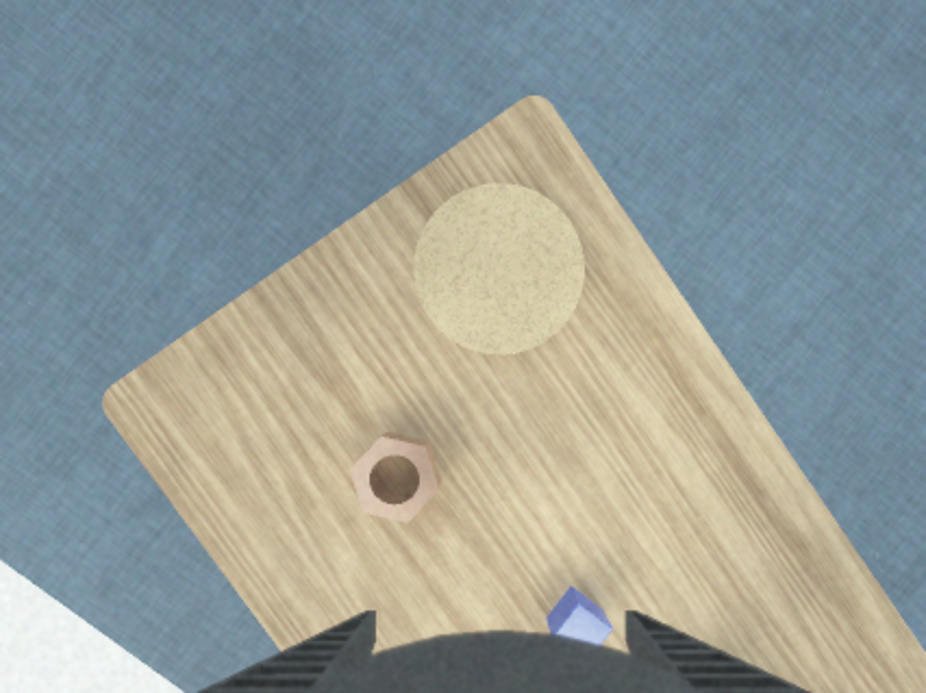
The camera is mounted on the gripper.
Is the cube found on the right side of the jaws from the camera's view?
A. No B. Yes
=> B. Yes
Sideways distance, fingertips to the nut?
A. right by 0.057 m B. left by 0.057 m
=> B. left by 0.057 m
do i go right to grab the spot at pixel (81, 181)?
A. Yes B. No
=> B. No
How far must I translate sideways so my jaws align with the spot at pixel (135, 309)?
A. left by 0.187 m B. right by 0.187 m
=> A. left by 0.187 m
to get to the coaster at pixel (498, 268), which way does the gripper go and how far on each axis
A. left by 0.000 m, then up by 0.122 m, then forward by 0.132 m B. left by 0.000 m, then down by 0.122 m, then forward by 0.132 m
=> A. left by 0.000 m, then up by 0.122 m, then forward by 0.132 m
